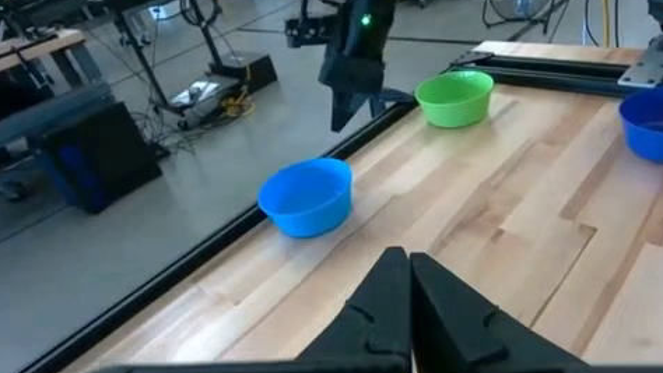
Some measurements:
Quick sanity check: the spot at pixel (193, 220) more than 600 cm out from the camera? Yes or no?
No.

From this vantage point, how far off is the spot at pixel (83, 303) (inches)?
78.6

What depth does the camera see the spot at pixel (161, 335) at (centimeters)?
48.3

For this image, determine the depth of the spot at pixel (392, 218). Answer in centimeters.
53.5

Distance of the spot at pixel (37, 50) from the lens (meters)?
2.471

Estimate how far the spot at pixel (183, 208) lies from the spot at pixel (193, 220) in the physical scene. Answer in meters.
0.152

